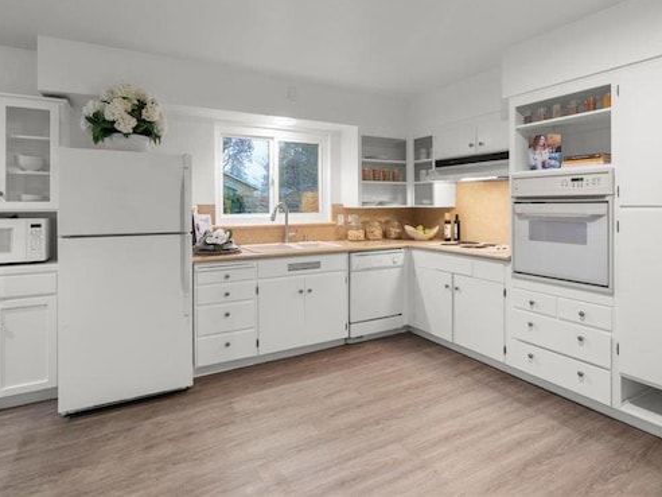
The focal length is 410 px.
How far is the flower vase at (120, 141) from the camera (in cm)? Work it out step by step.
Endpoints: (97, 142), (150, 146)
Actual size ~ 36.5 cm
Size in the image = sqrt((150 - 97)**2 + (146 - 142)**2) = 53 px
Distance = focal length * actual size / size in the image = 410 * 36.5 / 53 = 282.4 cm
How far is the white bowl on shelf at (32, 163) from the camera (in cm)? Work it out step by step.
Endpoints: (16, 161), (45, 163)
Actual size ~ 19.9 cm
Size in the image = sqrt((45 - 16)**2 + (163 - 161)**2) = 29 px
Distance = focal length * actual size / size in the image = 410 * 19.9 / 29 = 281.3 cm
